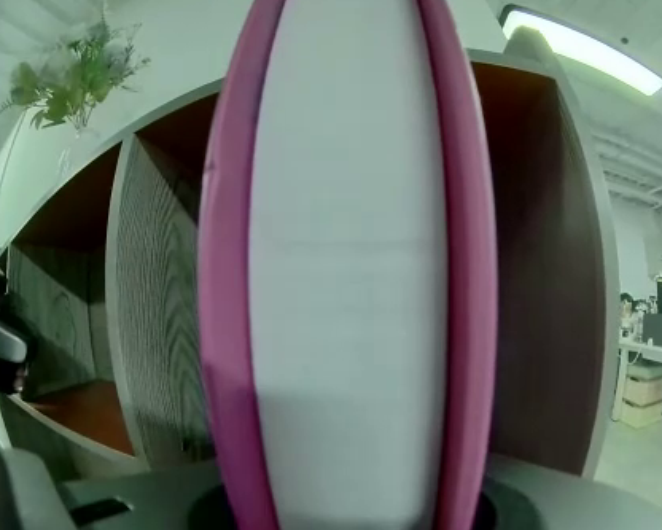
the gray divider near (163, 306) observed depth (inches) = 5.8
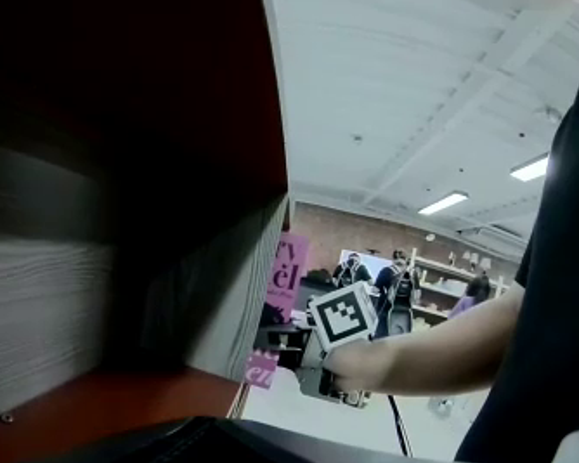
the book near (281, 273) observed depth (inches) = 15.2
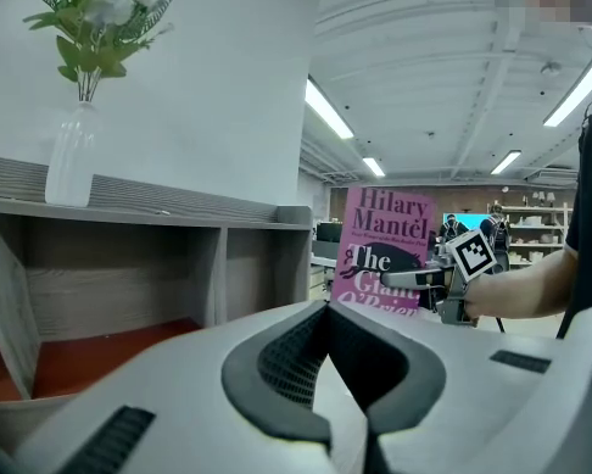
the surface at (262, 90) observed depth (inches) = 17.5
